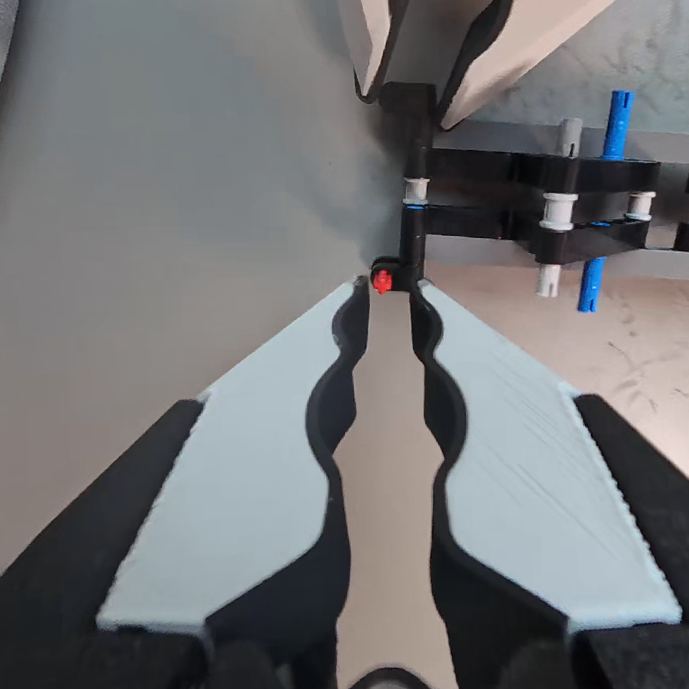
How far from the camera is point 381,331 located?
0.613ft

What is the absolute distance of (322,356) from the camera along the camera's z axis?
106 mm

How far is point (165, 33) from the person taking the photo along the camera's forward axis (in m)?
0.160

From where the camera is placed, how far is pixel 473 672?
226 millimetres

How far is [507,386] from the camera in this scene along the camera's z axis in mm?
96

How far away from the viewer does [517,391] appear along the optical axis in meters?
0.095
